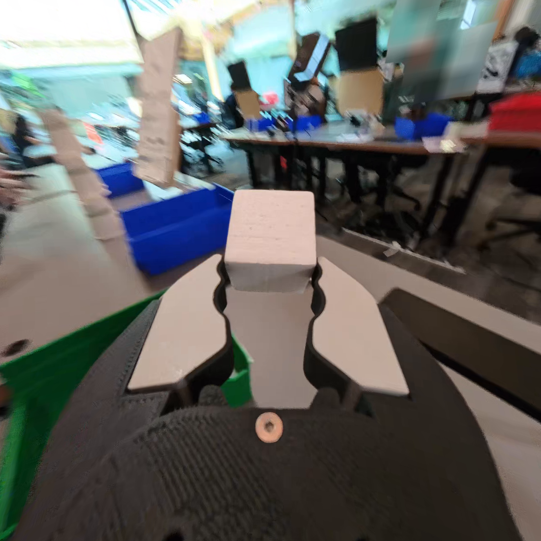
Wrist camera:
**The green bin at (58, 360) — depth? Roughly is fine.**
roughly 34 cm

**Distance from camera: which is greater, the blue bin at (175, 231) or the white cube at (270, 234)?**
the blue bin

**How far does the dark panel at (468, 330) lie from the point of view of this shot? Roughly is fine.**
roughly 39 cm

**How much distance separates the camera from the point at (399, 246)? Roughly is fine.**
roughly 172 cm

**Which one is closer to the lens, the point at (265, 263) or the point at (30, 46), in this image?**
the point at (265, 263)

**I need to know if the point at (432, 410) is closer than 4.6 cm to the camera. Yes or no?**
no

